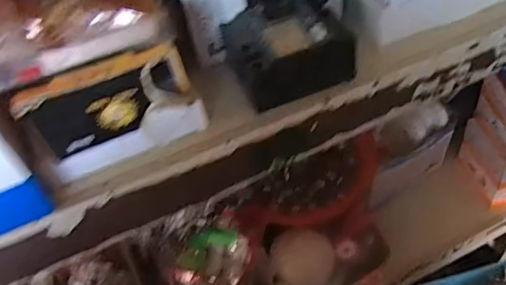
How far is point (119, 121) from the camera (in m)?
0.279
